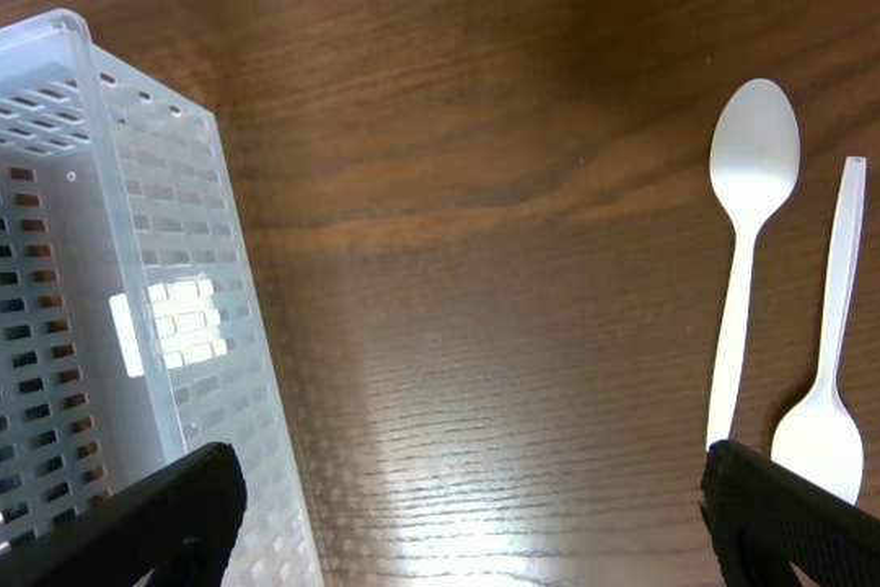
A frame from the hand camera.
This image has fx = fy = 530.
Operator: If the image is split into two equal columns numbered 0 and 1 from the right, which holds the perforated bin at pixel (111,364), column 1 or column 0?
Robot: Column 1.
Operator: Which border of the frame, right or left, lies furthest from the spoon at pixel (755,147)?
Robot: Left.
